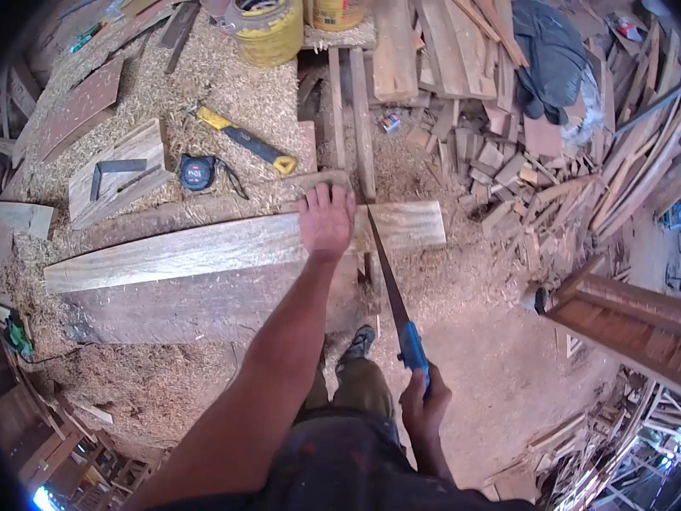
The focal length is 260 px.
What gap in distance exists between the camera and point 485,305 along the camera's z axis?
1333 millimetres

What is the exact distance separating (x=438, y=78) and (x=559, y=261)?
143.6cm

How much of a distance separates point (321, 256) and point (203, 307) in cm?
33.4

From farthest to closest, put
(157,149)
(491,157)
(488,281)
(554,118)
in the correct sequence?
(488,281) > (491,157) > (554,118) > (157,149)

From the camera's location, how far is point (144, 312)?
0.53 meters

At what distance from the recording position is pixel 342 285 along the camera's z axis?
582mm

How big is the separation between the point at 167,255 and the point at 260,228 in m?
0.24

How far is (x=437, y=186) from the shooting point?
0.99 meters

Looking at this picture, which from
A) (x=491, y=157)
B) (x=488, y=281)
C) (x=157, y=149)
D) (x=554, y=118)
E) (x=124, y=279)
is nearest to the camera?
(x=157, y=149)

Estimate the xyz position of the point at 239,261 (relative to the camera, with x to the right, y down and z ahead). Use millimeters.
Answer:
(-212, 12, 519)

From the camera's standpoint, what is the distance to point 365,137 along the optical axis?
57.0 cm

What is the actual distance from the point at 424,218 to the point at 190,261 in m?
0.53

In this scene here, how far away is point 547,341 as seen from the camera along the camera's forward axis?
1417 mm

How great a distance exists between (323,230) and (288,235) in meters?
0.08

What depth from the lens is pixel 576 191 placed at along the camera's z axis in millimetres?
893

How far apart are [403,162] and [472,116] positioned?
1.364 feet

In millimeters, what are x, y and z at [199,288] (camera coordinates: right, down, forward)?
(-333, 74, 546)

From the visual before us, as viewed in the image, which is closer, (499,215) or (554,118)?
(554,118)

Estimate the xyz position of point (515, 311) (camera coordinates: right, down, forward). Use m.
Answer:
(1.128, 0.361, 1.383)

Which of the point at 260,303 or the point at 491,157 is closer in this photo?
the point at 260,303

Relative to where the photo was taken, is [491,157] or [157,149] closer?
[157,149]

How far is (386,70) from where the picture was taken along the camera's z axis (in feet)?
1.73

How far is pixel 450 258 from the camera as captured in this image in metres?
1.03
